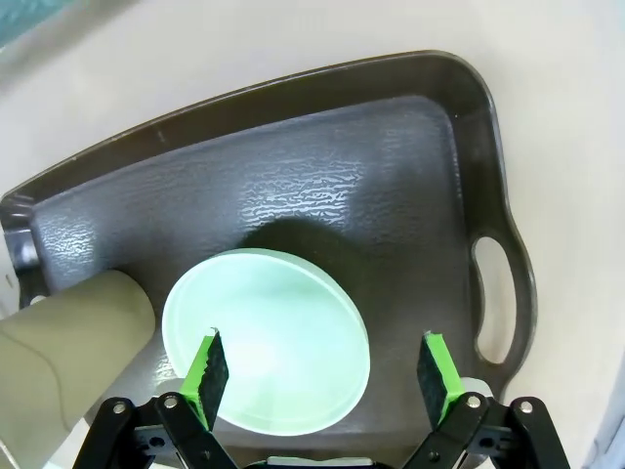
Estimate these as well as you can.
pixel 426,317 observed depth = 21 centimeters.
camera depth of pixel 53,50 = 21 centimeters.
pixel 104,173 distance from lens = 22 centimeters.
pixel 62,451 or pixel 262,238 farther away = Pixel 62,451.
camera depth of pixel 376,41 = 17 centimeters.
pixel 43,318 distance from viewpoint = 16 centimeters.
